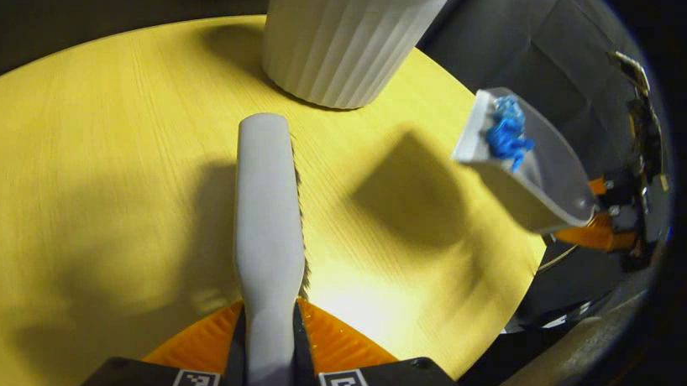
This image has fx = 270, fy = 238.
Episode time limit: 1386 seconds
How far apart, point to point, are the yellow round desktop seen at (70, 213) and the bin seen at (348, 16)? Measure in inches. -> 11.5
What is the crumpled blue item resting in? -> A white dustpan-like scoop
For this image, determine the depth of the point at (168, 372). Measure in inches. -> 2.2
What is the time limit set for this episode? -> 1386 seconds
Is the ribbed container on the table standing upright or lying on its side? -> Standing upright
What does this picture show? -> A gripper with orange fingers holds a grey-handled brush over a round yellow table, with a ribbed white bin behind it and a second gripper holding a white scoop with a crumpled blue item at the right.
